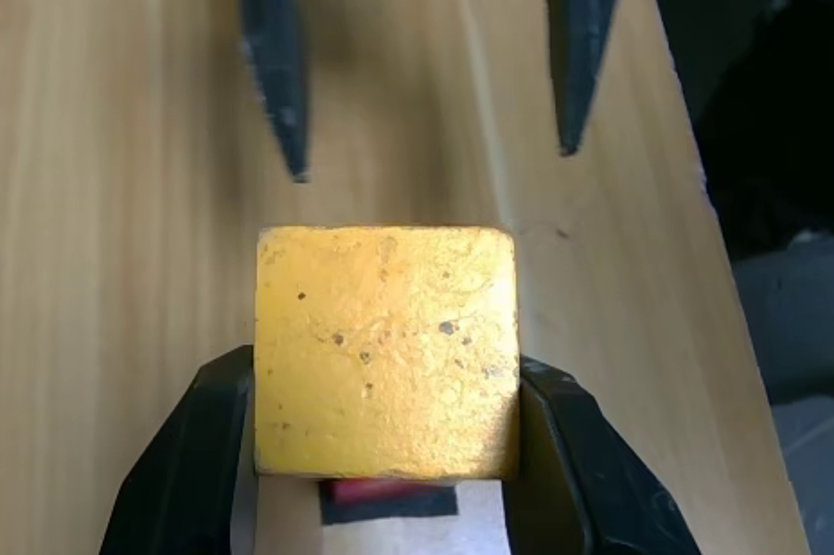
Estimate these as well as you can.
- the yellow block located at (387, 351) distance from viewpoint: 10.8 cm
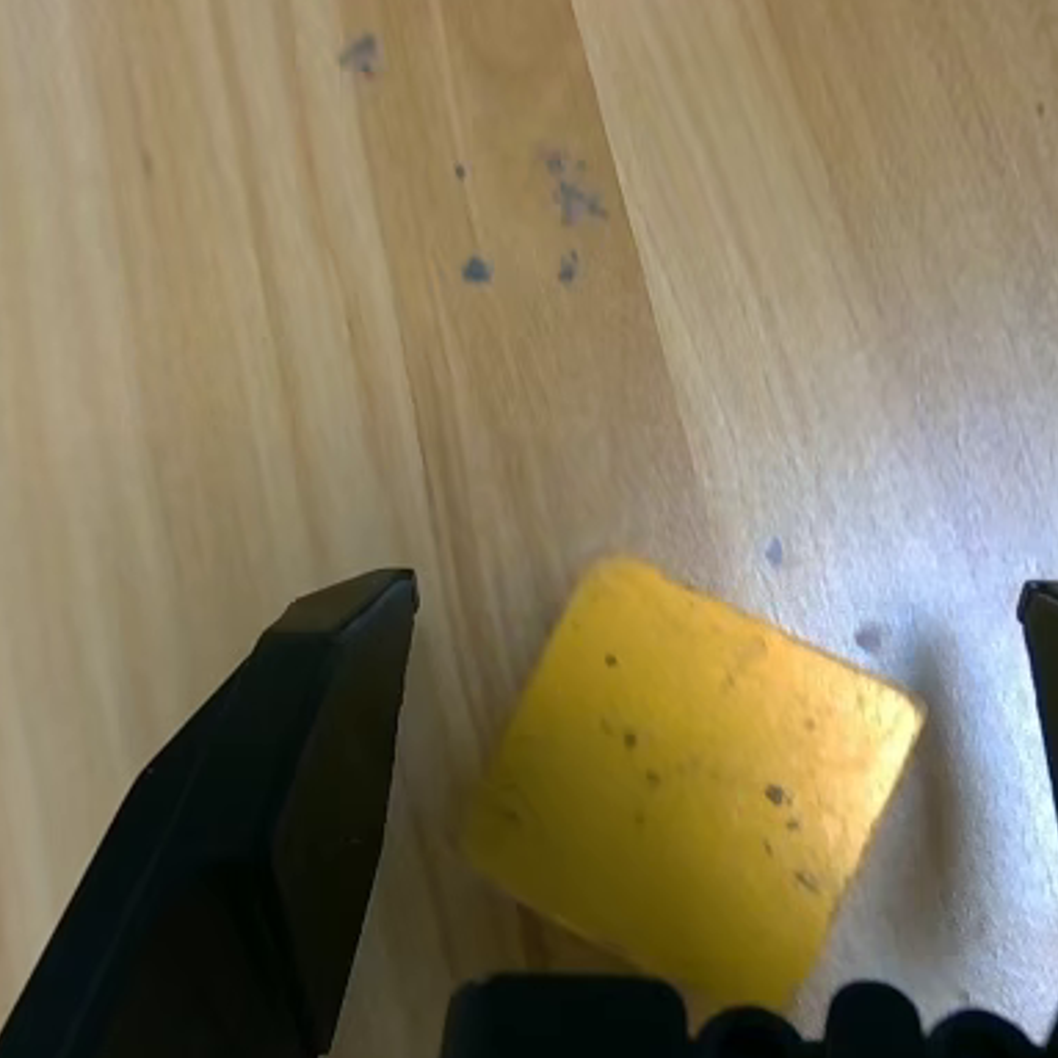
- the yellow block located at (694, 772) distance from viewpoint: 11.4 cm
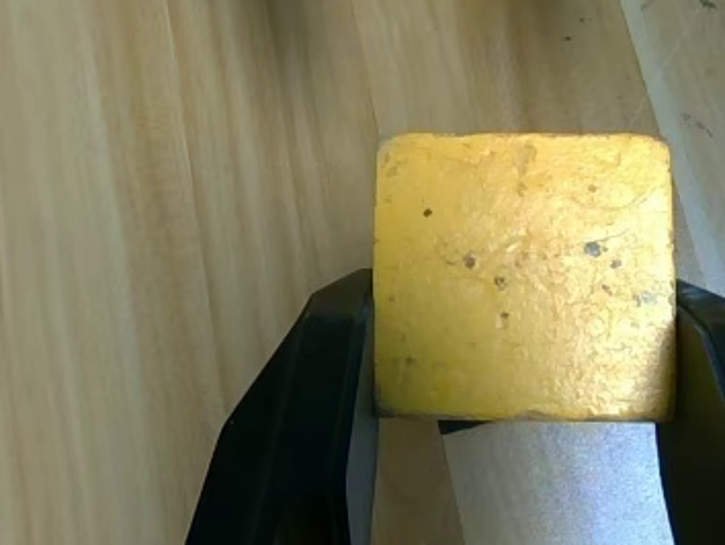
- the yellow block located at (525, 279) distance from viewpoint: 10.8 cm
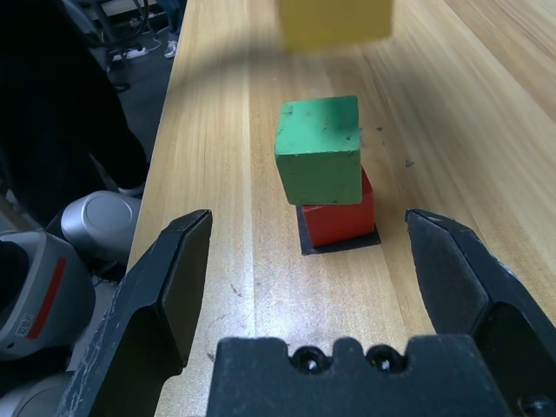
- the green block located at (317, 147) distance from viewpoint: 16.2 cm
